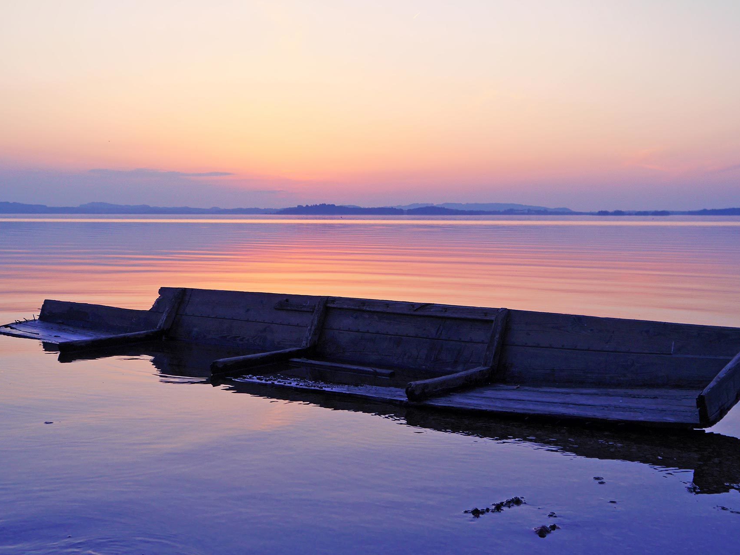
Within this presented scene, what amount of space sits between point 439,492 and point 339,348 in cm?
523

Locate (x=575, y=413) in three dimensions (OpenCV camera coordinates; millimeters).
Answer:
(2196, 1449, 7347)

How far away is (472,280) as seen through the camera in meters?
23.1

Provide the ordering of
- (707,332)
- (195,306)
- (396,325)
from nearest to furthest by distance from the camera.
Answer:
(707,332)
(396,325)
(195,306)

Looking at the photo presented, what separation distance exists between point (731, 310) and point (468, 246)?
1087 inches

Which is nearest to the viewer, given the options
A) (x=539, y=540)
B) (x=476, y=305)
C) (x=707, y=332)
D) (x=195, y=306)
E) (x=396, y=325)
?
(x=539, y=540)

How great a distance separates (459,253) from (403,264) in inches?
346

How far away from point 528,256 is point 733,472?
3009cm

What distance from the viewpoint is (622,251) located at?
39499 mm

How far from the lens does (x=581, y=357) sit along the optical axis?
334 inches

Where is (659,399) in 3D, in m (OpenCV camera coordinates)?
(3.17, 1.34, 7.54)

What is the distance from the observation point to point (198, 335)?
488 inches

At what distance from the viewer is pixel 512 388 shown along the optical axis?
854 cm

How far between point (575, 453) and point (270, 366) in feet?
17.3

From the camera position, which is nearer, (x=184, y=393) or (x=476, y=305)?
(x=184, y=393)

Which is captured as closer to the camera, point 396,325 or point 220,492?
point 220,492

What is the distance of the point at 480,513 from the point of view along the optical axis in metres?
5.14

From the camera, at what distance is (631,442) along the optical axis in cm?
688

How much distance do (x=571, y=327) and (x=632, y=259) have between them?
1047 inches

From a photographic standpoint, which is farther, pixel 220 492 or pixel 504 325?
pixel 504 325

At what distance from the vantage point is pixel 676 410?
23.3ft

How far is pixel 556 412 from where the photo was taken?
24.3ft

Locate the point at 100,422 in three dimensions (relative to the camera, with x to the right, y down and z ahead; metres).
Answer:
(-2.86, 1.54, 7.32)
